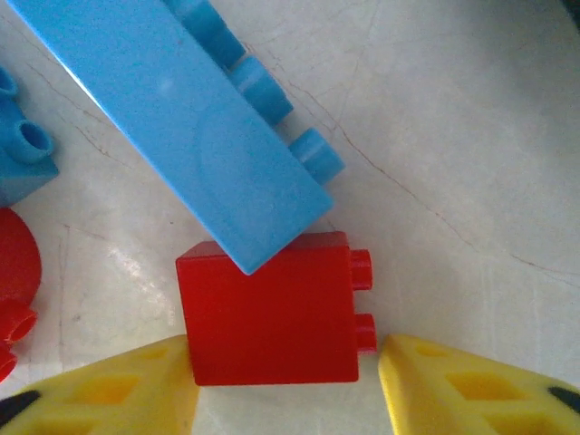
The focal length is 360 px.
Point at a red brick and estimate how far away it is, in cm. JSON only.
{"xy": [272, 313], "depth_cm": 7.7}
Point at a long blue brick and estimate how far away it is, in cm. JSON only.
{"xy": [172, 109], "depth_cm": 5.7}
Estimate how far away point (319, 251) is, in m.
0.074
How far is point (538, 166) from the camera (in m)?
0.081
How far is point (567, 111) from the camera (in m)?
0.078
